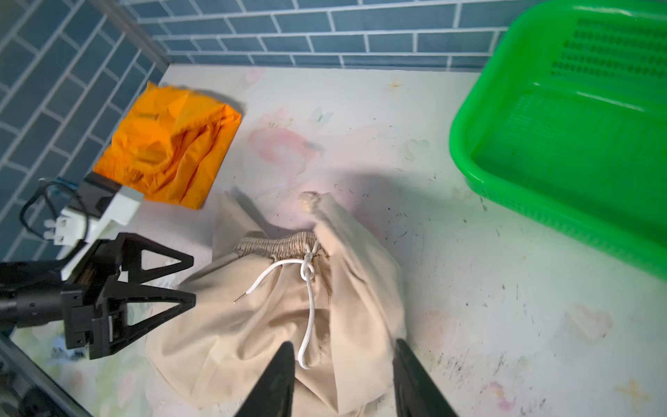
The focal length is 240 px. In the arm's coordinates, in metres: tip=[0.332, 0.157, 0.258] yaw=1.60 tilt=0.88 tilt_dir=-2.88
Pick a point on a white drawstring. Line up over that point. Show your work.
White drawstring: pixel (306, 262)
Where the gripper would land: (386, 326)
Gap right in the picture ≈ -0.091 m
Gap up in the picture ≈ 0.074 m
Picture right, in the arm's axes = (cos(yaw), sin(yaw)) = (cos(1.60), sin(1.60)) = (-0.029, 1.000)
Picture up, in the arm's axes = (-sin(yaw), cos(yaw)) = (-1.000, -0.029)
Move = gap right · picture right + gap up · picture up = -0.091 · (-0.029, 1.000) + 0.074 · (-1.000, -0.029) = (-0.071, -0.093) m
Target = tip + move = (0.332, 0.157) + (-0.071, -0.093) = (0.261, 0.064) m
Distance to move = √((-0.071)² + (-0.093)²) = 0.117 m
Lined up already (within 0.02 m)? 0.117 ≥ 0.02, so no
